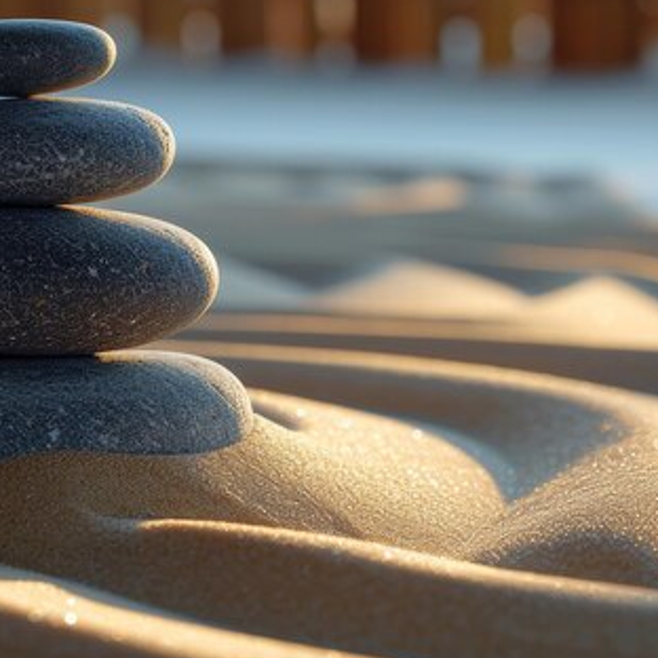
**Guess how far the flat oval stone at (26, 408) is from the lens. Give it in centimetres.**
63.8cm

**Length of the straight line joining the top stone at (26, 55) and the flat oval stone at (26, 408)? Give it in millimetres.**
84mm

